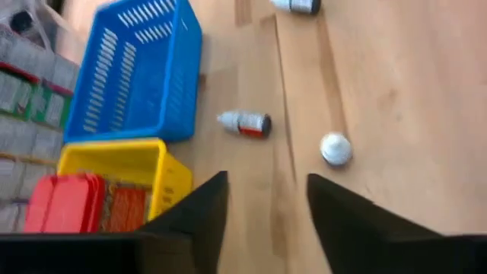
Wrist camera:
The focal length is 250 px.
Prompt: Suppose the wrist-camera picture is spun 180 degrees. Of the small dropper bottle at [245, 124] or the red block at [65, 203], which ends up closer to the image's bottom?
Response: The small dropper bottle.

Prompt: If you kept only the pixel columns with index above width / 2, would the part of the yellow tray at [169, 174] still be visible?
Response: No.

Prompt: Which has less clearance from the photo's top edge, the red block at [65, 203] or the small dropper bottle at [245, 124]?
Response: The small dropper bottle.

Prompt: If someone pokes the right side of the red block at [65, 203] from the camera's perspective, does it slide farther or closer with respect to the small dropper bottle at [245, 124]?
Response: Farther.

